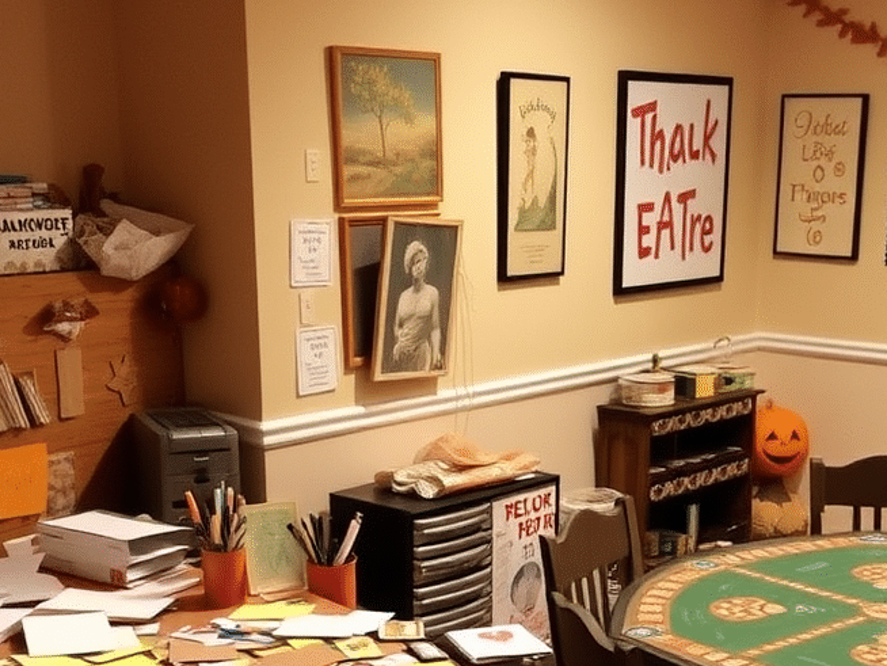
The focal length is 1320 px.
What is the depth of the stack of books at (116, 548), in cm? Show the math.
Opposite edges: (37, 528), (194, 548)
Actual size ~ 32.1 cm
Size in the image = sqrt((194 - 37)**2 + (548 - 528)**2) = 158 px
Distance = focal length * actual size / size in the image = 1320 * 32.1 / 158 = 268.2 cm
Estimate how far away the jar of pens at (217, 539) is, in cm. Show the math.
Opposite edges: (214, 490), (233, 607)
Actual size ~ 22.8 cm
Size in the image = sqrt((233 - 214)**2 + (607 - 490)**2) = 119 px
Distance = focal length * actual size / size in the image = 1320 * 22.8 / 119 = 252.9 cm
